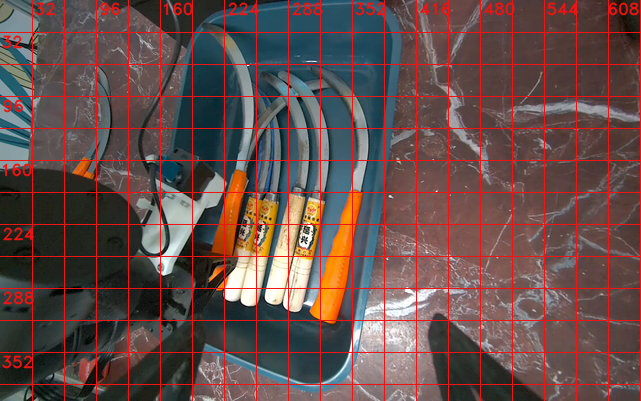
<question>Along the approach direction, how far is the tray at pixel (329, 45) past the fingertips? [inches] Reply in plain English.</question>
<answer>Projected onto the approach axis, the distance from the fingertips to the tray at pixel (329, 45) comes to 10.2 in.</answer>
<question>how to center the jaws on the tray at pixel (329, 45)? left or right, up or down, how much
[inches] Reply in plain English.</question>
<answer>The horizontal and vertical correction to target the tray at pixel (329, 45) is 0.6 in to the right and 4.7 in up.</answer>
